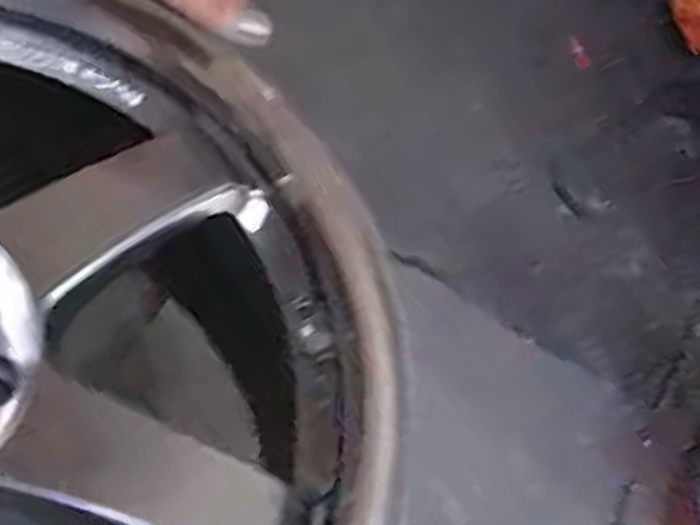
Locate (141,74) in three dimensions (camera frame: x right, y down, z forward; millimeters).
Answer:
(-118, -105, 526)

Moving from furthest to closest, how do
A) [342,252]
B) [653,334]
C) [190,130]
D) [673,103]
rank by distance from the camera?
[673,103] → [653,334] → [190,130] → [342,252]

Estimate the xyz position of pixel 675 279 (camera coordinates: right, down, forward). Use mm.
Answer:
(292, 17, 914)

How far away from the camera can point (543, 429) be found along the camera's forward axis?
822mm

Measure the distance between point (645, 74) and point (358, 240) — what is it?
0.67m

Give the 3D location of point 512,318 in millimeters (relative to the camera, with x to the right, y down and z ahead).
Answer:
(139, 50, 858)

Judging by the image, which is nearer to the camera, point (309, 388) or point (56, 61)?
point (309, 388)

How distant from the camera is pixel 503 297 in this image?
0.87 meters

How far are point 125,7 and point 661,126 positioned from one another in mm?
649

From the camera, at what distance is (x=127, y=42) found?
52.3 centimetres

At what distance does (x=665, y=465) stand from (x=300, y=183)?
469 millimetres

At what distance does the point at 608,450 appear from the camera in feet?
2.68

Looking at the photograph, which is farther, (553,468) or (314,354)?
(553,468)

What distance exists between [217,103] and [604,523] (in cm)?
48.8

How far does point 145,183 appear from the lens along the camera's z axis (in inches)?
20.98

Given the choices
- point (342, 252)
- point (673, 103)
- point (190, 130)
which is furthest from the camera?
point (673, 103)

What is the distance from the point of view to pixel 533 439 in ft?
2.68

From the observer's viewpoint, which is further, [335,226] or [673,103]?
[673,103]

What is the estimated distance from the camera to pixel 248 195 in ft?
1.65

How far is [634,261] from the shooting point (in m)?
0.92

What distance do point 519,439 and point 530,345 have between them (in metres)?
0.09

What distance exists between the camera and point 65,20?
20.62 inches

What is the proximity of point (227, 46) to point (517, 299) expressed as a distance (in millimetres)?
448
